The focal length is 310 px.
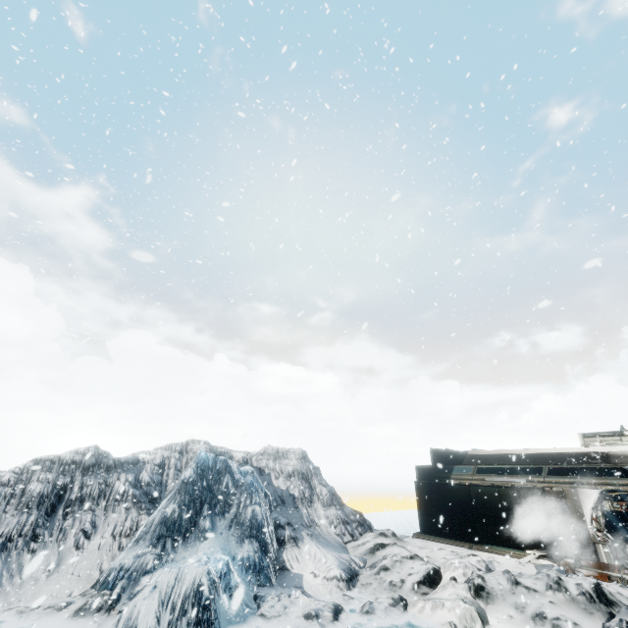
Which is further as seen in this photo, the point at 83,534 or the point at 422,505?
the point at 422,505

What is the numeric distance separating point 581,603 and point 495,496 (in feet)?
20.7

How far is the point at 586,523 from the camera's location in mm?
12953

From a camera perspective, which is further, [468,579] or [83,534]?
[83,534]

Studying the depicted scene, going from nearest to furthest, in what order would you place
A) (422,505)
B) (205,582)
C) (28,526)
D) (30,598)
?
(205,582)
(30,598)
(28,526)
(422,505)

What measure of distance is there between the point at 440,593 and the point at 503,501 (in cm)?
663

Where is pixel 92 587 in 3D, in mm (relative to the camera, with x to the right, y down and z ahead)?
(-8297, 10247, 11773)

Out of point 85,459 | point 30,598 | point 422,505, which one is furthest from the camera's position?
point 422,505

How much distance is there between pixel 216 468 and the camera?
58.8 feet

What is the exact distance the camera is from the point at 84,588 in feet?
39.0

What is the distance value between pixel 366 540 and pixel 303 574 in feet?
16.3

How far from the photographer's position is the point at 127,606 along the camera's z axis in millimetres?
9547

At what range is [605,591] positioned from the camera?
10383 mm

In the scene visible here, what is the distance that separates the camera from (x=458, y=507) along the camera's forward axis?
17.4 metres

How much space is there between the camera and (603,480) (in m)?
13.6

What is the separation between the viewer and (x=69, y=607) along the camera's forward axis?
34.1 ft

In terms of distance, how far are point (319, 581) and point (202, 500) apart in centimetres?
660

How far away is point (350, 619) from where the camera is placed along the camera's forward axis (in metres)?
10.3

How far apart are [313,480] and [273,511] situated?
12.9ft

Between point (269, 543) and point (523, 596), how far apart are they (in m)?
10.1

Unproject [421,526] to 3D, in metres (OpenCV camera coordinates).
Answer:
(6.44, 12.73, 18.81)

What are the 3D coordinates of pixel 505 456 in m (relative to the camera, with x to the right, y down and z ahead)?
(11.36, 8.45, 18.59)

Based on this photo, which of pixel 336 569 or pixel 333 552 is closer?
pixel 336 569
